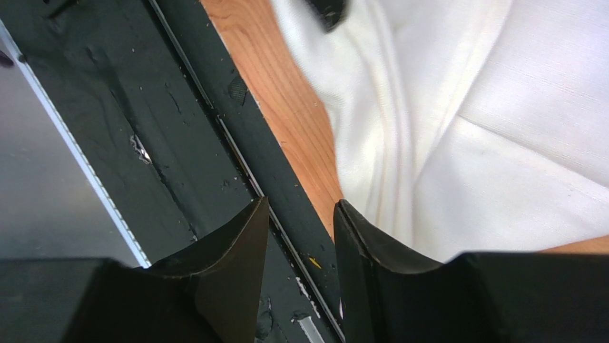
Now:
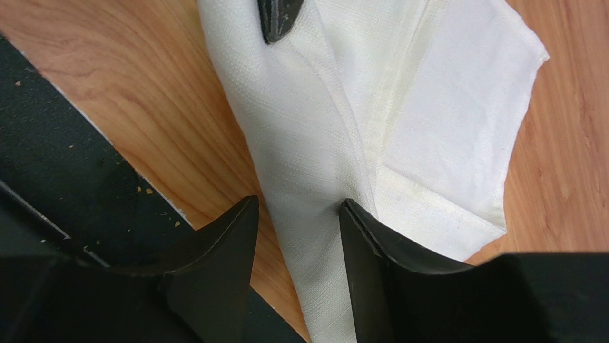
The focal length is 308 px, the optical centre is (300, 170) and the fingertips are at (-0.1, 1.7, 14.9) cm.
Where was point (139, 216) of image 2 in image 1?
[245, 106]
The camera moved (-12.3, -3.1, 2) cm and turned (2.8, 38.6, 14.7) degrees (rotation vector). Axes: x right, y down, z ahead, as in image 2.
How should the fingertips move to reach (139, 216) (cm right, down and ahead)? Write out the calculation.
Same point in image 1: (245, 106)
Lens distortion: small
Without the rotation = (245, 106) rotated by (-2.8, -38.6, -14.7) degrees = (-70, 154)
Shift in x = -70 - 139 = -209 px
Pixels from centre = -70 - 300 = -370 px
Depth = (focal length × move right - pixels from centre × move ahead) / shift = (308 × (-12.3) - (-370) × 2) / (-209) = (-3788.4 - (-740)) / (-209) = -3048.4 / (-209) = 14.6 cm
Right of the camera = (x - centre x) × depth / focal length = (139 - 300) × 14.6 / 308 = -7.6 cm
Down from the camera = (y - centre y) × depth / focal length = (216 - 170) × 14.6 / 308 = 2.2 cm
From the fingertips = (right, down, depth) - fingertips = (-7.6, 2.2, 14.6) - (-0.1, 1.7, 14.9) = (-7.5, 0.5, -0.3) cm
Is that point where the fingertips would close? no
